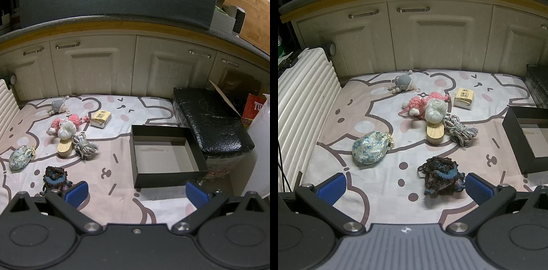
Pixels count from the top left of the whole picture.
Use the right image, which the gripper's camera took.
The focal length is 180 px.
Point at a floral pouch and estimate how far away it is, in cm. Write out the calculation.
Location: (371, 147)
Opposite edges: (353, 158), (392, 137)
Span in the image = sqrt((392 - 353)^2 + (158 - 137)^2) = 44 px
Physical span: about 11.3 cm
Distance = focal length * physical span / span in the image = 180 * 11.3 / 44 = 46.2 cm
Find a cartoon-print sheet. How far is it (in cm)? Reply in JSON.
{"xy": [381, 188], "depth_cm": 39.1}
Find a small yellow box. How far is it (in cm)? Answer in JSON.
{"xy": [464, 98], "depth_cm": 51.8}
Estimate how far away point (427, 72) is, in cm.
65.7
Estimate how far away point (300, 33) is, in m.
0.571
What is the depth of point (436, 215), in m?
0.338
